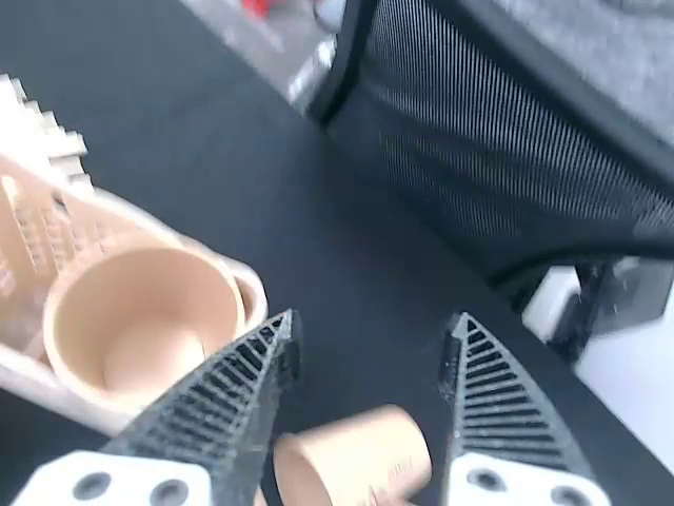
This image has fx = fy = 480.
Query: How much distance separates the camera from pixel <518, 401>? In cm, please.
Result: 9.5 centimeters
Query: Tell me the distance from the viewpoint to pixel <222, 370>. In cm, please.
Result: 10.6 centimeters
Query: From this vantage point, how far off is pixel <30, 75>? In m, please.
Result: 0.404 meters
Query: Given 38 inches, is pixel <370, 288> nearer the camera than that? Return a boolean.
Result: True
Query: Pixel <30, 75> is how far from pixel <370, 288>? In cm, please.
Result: 34.1 centimeters
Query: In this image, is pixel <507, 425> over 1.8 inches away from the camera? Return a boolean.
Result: True
